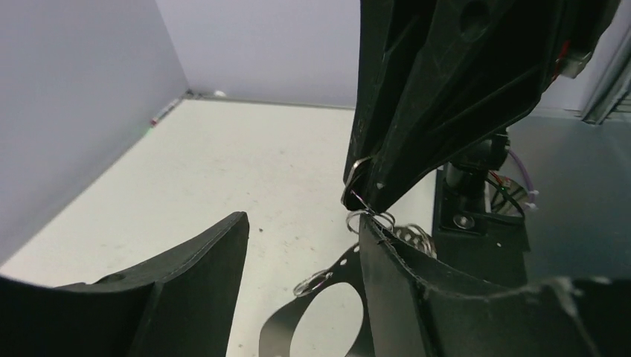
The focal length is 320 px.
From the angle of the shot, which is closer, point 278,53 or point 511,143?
point 511,143

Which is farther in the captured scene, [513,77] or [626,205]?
[626,205]

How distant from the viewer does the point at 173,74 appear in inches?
37.17

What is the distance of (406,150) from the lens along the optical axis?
11.5 cm

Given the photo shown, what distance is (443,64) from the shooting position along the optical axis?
94 millimetres

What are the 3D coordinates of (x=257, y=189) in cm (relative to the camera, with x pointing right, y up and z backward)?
(-11.1, -1.3, -63.1)

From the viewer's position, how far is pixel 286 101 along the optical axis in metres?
0.93

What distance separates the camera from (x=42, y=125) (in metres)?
0.63

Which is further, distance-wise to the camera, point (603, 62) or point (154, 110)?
point (154, 110)

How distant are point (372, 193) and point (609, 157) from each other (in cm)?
70.3

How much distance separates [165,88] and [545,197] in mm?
947

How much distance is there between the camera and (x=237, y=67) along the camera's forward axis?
0.91 meters

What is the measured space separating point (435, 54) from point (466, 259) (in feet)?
1.46

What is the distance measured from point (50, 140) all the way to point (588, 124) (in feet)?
3.64

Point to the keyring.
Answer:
(351, 181)

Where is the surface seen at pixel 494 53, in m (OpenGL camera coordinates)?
(0.063, 0.045, -0.112)

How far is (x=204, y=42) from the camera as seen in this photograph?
0.88 meters

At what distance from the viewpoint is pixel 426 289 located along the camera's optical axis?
0.211ft
